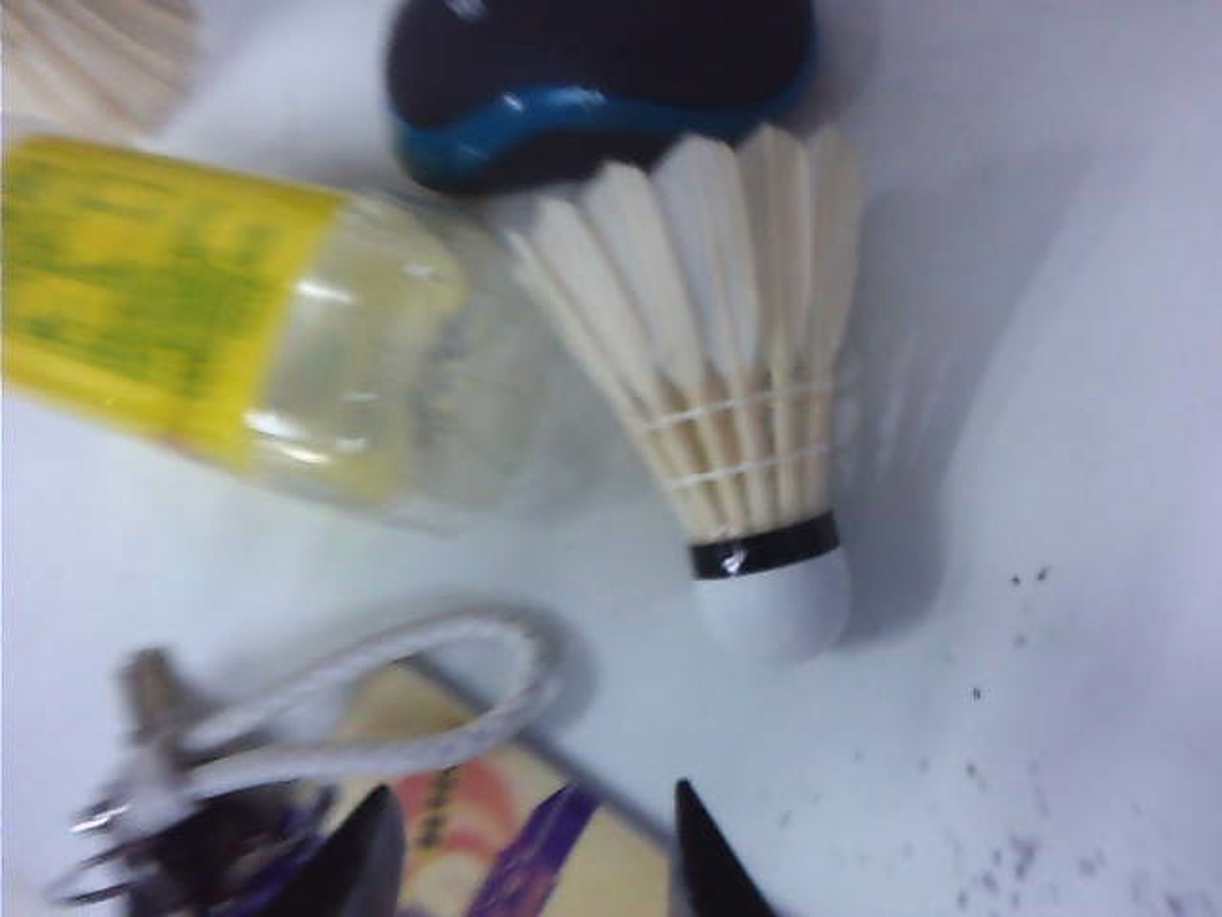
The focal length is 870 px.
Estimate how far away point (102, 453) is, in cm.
22.1
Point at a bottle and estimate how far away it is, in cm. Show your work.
Location: (340, 348)
Edges: (237, 472), (288, 184)
Apparent size = sqrt((288 - 237)^2 + (472 - 184)^2) = 292 px
True size ≈ 5.2 cm
Distance = focal length * true size / apparent size = 870 * 5.2 / 292 = 15.5 cm
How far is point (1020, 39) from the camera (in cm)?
18.1
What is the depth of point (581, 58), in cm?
17.1
